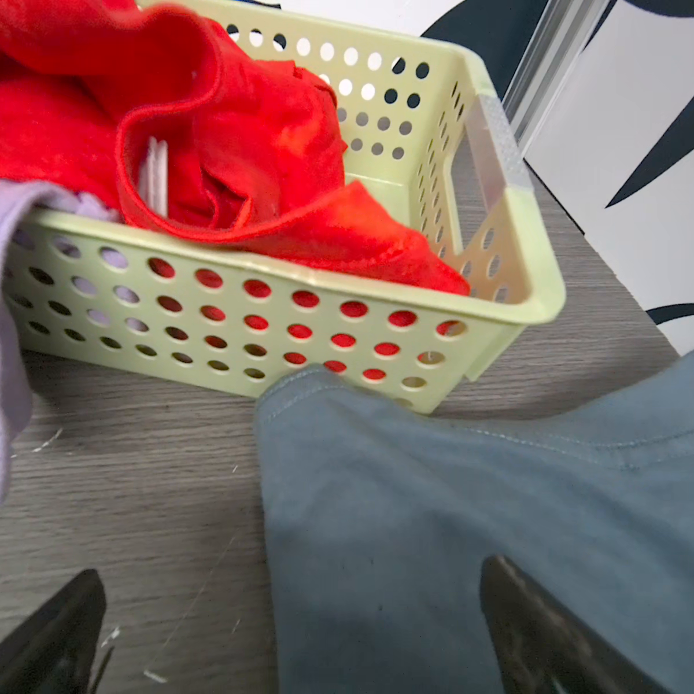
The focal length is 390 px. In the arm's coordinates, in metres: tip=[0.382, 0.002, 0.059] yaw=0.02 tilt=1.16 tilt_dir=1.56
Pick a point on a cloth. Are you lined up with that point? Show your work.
Cloth: pixel (679, 504)
Spot straight below the gripper: (285, 601)
Gap right in the image ≈ 0.150 m
Gap up in the image ≈ 0.030 m
Image right, in the arm's axes = (cos(yaw), sin(yaw)) = (cos(0.02), sin(0.02)) = (1.000, 0.020)
Image up, in the arm's axes = (-sin(yaw), cos(yaw)) = (-0.020, 1.000)
Move = gap right × image right + gap up × image up = 0.150 × (1.000, 0.020) + 0.030 × (-0.020, 1.000) = (0.149, 0.033) m
Goal = tip + move = (0.382, 0.002) + (0.149, 0.033) = (0.531, 0.035) m
Length of the move = √(0.149² + 0.033²) = 0.153 m
Lined up (within 0.02 m)? 0.153 ≥ 0.02, so no
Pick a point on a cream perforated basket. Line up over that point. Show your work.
Cream perforated basket: pixel (120, 297)
Spot straight below the gripper: (285, 601)
Gap right in the image ≈ -0.060 m
Gap up in the image ≈ 0.074 m
Image right, in the arm's axes = (cos(yaw), sin(yaw)) = (cos(0.02), sin(0.02)) = (1.000, 0.020)
Image up, in the arm's axes = (-sin(yaw), cos(yaw)) = (-0.020, 1.000)
Move = gap right × image right + gap up × image up = -0.060 × (1.000, 0.020) + 0.074 × (-0.020, 1.000) = (-0.061, 0.073) m
Goal = tip + move = (0.382, 0.002) + (-0.061, 0.073) = (0.321, 0.075) m
Length of the move = √((-0.061)² + 0.073²) = 0.095 m
Lined up to begin with (within 0.02 m)? 0.095 ≥ 0.02, so no
